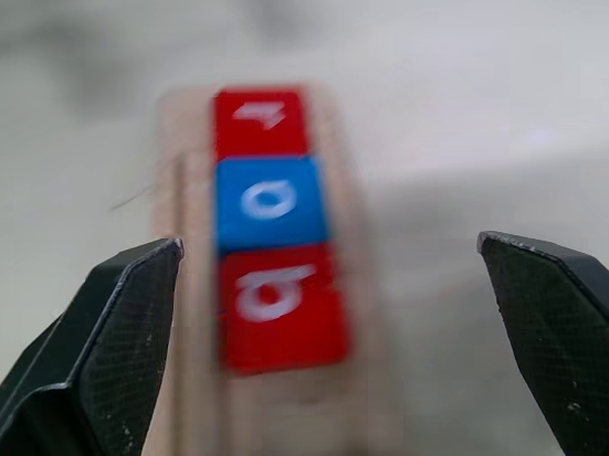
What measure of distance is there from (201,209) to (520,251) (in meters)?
0.09

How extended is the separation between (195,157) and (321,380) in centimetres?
8.1

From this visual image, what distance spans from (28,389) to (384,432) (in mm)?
78

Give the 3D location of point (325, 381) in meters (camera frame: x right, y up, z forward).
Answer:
(0.005, -0.038, 0.110)

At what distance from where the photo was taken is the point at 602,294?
68 mm

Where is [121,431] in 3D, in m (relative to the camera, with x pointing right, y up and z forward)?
(-0.028, -0.031, 0.066)

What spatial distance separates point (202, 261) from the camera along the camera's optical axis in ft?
0.41

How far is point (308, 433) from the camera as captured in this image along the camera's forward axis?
104 millimetres

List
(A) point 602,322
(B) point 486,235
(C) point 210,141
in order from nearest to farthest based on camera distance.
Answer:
1. (A) point 602,322
2. (B) point 486,235
3. (C) point 210,141

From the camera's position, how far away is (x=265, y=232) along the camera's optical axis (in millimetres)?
125

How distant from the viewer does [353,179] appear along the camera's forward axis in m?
0.14

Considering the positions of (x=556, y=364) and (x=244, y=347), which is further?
(x=244, y=347)

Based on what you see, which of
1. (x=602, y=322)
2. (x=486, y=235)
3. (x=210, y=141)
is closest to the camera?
(x=602, y=322)

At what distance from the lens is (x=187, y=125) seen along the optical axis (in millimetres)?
150

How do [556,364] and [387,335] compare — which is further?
[387,335]

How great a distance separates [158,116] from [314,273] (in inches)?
3.28

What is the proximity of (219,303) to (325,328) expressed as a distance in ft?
0.10

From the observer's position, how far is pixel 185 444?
0.10 meters

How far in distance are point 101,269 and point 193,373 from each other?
46mm

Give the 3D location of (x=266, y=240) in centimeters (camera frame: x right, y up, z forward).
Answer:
(-1.1, -0.3, 12.3)

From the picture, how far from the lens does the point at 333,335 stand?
111 mm

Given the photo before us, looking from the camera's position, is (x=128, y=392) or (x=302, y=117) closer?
(x=128, y=392)

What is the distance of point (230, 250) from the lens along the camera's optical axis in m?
0.12
